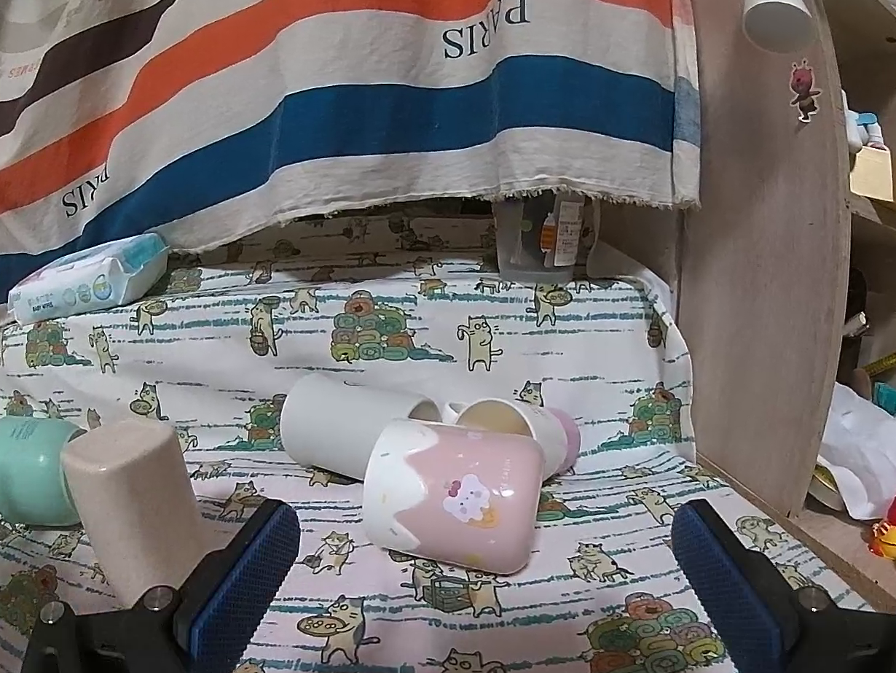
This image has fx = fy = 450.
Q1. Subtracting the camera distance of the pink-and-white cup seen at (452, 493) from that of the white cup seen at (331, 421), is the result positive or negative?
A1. positive

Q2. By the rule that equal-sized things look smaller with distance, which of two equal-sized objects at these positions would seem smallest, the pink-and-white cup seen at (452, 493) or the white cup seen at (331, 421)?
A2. the white cup

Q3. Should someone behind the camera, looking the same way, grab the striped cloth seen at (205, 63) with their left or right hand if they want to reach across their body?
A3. right

